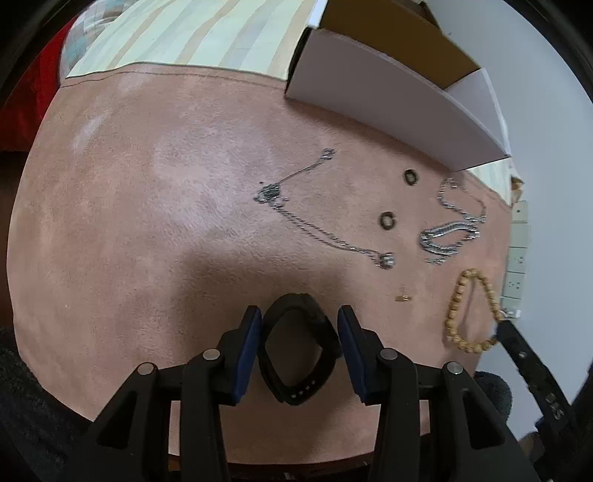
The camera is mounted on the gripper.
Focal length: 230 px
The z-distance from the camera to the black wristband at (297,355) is 15 centimetres.
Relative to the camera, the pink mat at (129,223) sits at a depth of 12 centimetres.
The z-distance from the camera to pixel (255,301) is 14 centimetres.
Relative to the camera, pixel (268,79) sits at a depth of 14 centimetres.
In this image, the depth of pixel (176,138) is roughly 12 centimetres.
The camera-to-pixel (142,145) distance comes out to 12 centimetres.
